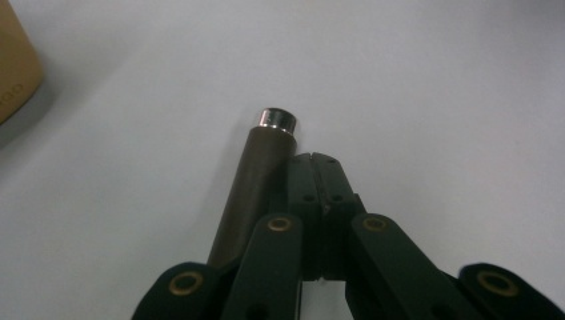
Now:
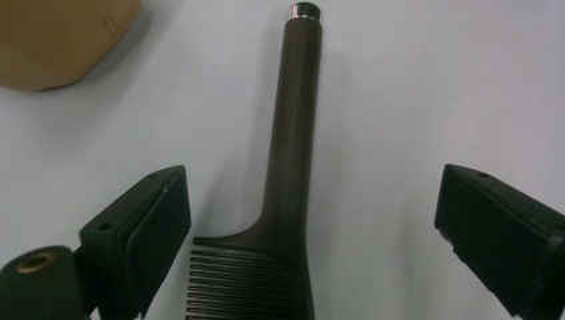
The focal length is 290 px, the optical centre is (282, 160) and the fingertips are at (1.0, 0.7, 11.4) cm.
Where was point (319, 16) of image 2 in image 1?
[293, 127]
